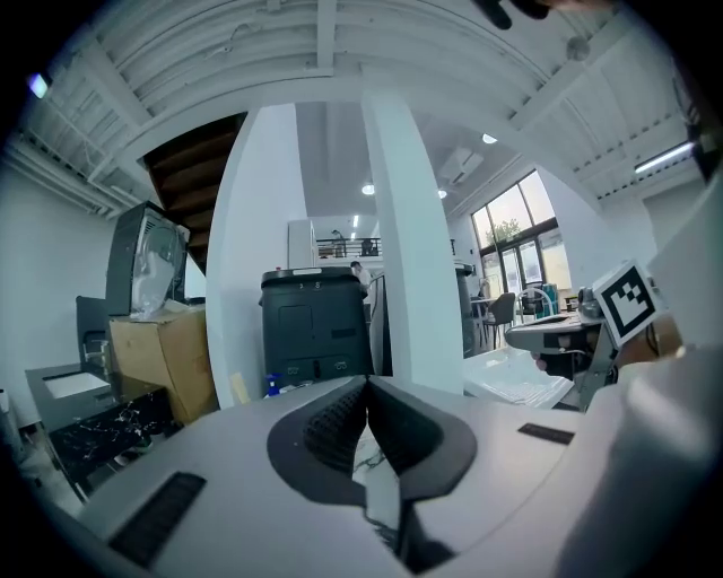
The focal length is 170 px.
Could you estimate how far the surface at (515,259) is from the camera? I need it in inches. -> 173.1
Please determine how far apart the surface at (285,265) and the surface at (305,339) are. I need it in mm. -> 1234
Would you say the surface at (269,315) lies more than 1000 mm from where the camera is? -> no
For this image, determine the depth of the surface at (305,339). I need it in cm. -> 77.5
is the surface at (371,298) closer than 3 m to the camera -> yes
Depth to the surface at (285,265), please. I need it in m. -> 1.744
